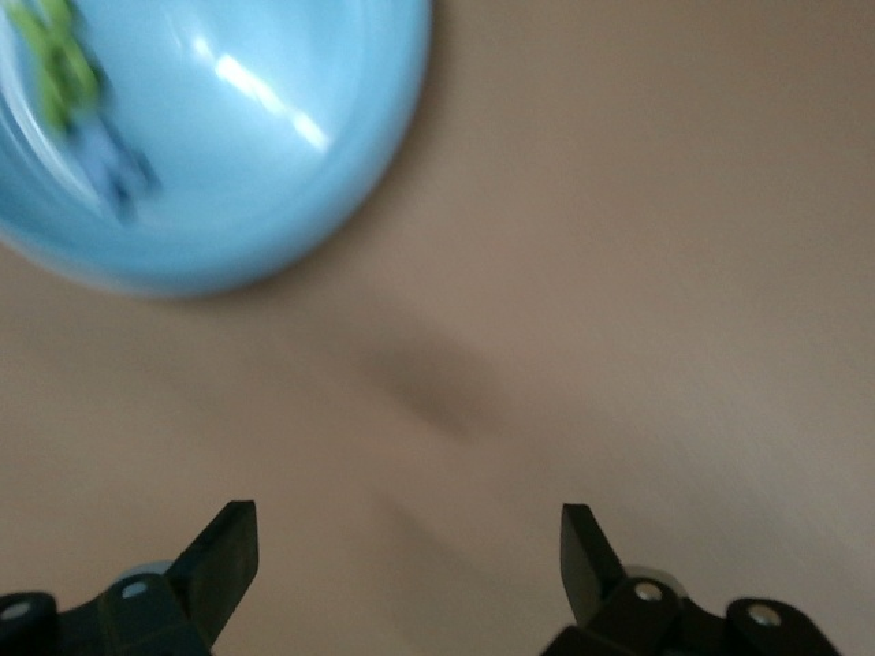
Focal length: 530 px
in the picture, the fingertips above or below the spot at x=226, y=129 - below
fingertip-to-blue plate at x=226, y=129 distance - 16.5 centimeters
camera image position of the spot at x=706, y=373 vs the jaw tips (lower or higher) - higher
